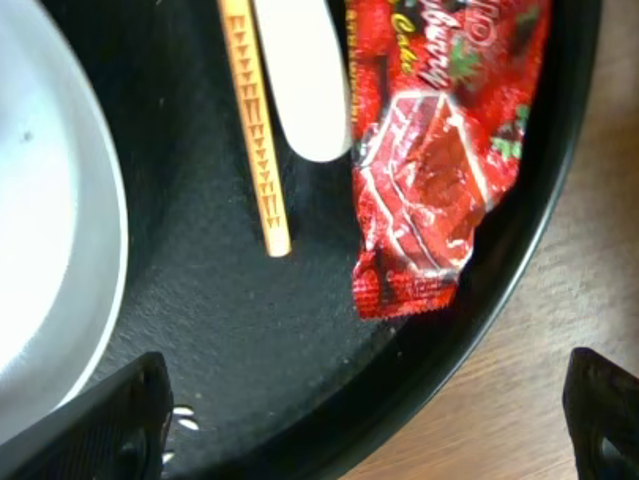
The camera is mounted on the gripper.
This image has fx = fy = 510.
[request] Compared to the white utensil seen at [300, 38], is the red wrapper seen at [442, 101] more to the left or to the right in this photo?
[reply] Right
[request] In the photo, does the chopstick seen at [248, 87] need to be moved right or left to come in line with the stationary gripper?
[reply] Right
